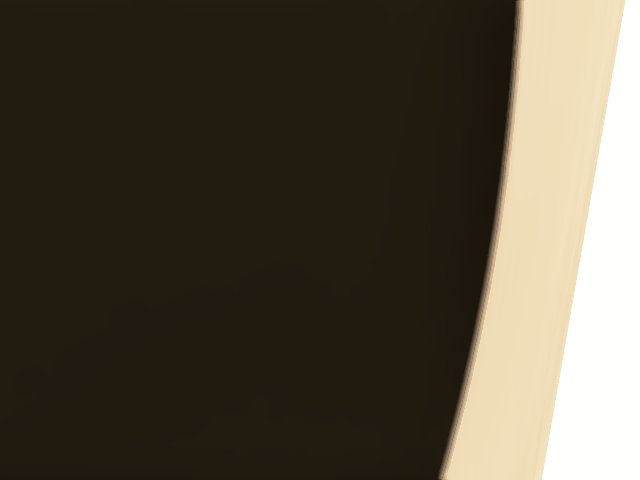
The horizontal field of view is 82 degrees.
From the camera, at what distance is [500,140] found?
0.456 m

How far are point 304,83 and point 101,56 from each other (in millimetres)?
80

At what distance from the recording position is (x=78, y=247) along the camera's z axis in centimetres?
9.4

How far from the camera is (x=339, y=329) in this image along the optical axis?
0.205m

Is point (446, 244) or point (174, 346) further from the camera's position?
point (446, 244)

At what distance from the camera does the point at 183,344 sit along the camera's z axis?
12.3 cm

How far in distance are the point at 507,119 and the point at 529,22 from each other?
0.530m

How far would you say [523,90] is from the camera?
18 mm

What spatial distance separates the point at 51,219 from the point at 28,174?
0.037ft

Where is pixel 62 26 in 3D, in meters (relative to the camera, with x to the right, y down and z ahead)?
(-0.059, -0.049, 0.084)

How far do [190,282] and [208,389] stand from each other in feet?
0.141

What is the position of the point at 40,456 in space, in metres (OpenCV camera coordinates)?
(-0.071, 0.055, 0.093)

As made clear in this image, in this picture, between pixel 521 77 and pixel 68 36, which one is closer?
pixel 521 77

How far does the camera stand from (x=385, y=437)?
28.5 cm

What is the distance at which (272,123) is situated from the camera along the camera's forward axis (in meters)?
0.142

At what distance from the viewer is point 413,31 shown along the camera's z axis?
225 millimetres

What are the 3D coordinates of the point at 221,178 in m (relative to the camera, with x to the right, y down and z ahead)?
(-0.034, -0.021, 0.126)

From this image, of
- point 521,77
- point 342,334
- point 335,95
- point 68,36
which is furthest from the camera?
point 342,334

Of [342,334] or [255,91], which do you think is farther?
[342,334]

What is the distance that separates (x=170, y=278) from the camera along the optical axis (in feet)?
0.380

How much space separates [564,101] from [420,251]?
0.261 meters

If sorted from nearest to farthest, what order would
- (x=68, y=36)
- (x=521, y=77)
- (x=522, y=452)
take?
(x=521, y=77)
(x=522, y=452)
(x=68, y=36)

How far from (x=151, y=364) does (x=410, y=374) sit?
0.810ft
